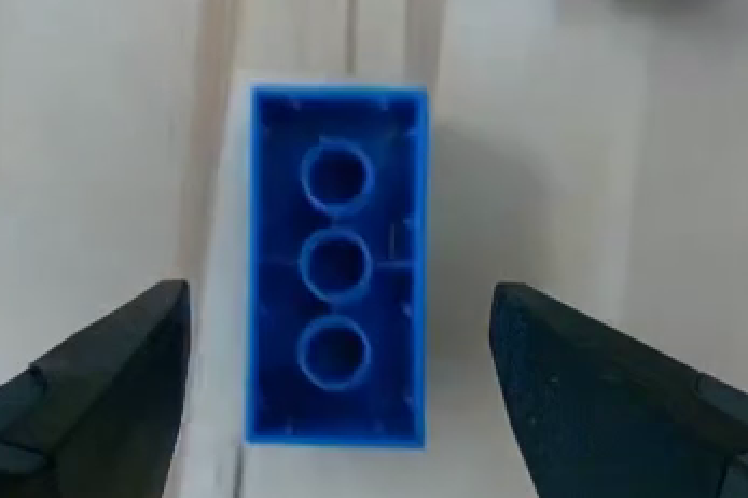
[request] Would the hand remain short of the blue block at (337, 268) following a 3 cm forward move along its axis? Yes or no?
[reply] no
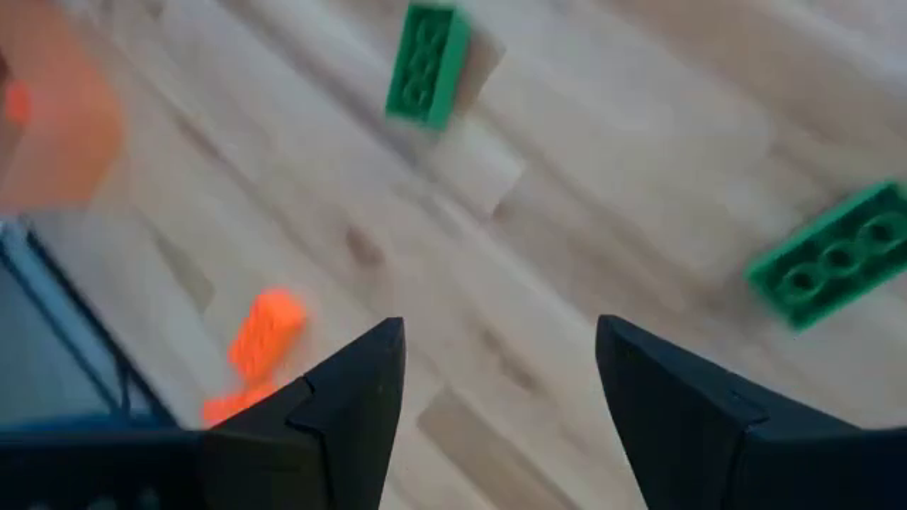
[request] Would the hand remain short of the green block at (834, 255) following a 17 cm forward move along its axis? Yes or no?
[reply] no
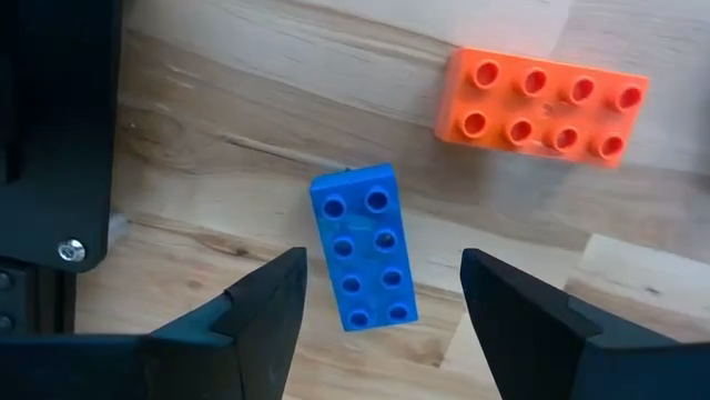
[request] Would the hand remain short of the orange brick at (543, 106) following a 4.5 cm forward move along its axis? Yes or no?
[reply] no
